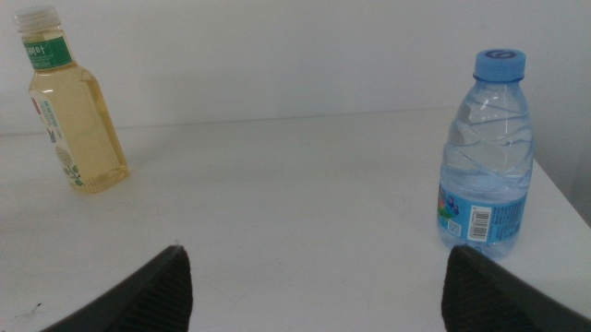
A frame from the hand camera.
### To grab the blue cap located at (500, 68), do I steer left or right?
Confirmed: right.

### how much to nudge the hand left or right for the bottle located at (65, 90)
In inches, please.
For the bottle located at (65, 90): 9.8 in left.

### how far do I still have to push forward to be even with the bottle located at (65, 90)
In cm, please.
Something like 33.7 cm.

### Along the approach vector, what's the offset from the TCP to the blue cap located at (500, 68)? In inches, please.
7.0 in.

